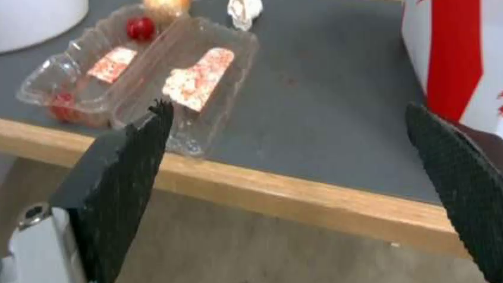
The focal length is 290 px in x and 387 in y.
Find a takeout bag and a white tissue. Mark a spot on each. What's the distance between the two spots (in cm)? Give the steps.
Takeout bag: pixel (478, 29), depth: about 20.7 cm
White tissue: pixel (245, 3), depth: about 45.3 cm
Offset in the image plane: about 20.4 cm
Depth offset = 45.3 - 20.7 = 24.6 cm
Straight-line distance = sqrt(offset in the image plane^2 + depth offset^2) = sqrt(20.4^2 + 24.6^2) = 32.0 cm
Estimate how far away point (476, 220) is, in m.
0.085
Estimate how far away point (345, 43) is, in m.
0.450
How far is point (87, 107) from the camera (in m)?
0.287
